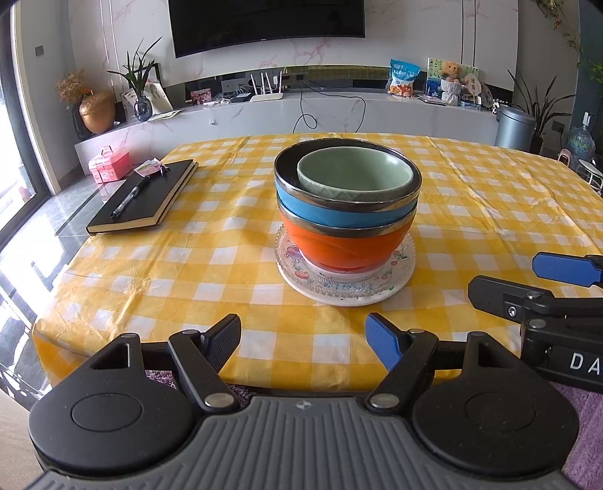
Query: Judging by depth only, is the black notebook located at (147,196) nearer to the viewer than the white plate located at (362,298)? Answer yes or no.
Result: no
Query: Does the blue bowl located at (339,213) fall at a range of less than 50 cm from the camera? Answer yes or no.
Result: yes
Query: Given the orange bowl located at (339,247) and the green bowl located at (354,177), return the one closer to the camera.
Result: the orange bowl
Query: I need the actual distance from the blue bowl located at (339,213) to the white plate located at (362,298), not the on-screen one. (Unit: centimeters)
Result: 8.7 cm
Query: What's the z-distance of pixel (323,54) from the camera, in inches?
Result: 55.7 in
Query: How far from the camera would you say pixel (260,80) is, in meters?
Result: 1.507 m
